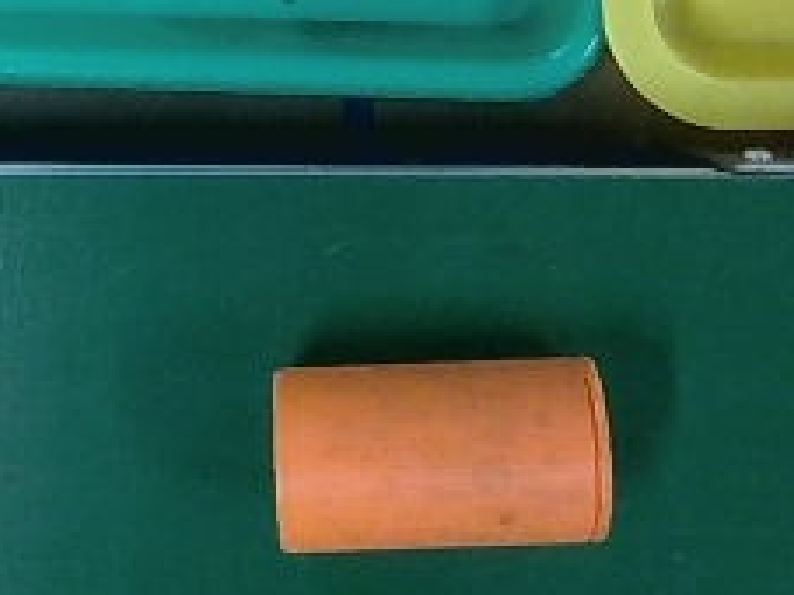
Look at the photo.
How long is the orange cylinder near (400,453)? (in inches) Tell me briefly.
End to end, the orange cylinder near (400,453) spans about 3.3 in.
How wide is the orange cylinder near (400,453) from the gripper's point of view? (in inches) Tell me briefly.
The physical width of the orange cylinder near (400,453) comes out to 1.8 in.
